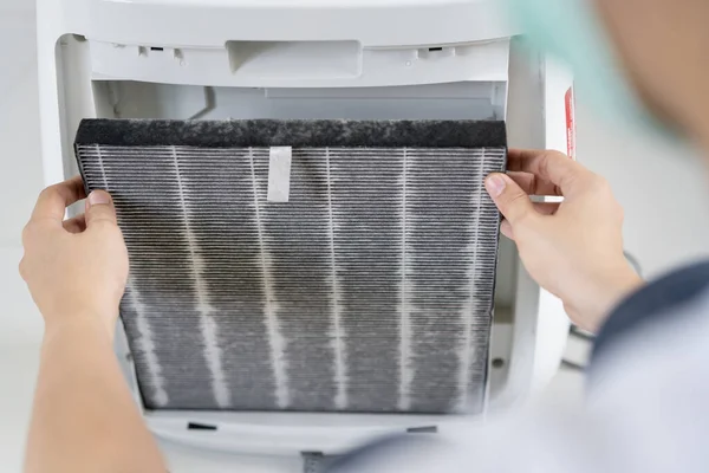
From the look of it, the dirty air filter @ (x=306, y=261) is 120.4 centimetres from the camera.
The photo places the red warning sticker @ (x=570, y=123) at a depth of 119.0 centimetres.
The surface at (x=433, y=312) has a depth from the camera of 124.4 centimetres.
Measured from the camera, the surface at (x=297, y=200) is 114.5 centimetres away.
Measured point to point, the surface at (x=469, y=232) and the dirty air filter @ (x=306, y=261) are 15.4 centimetres apart.
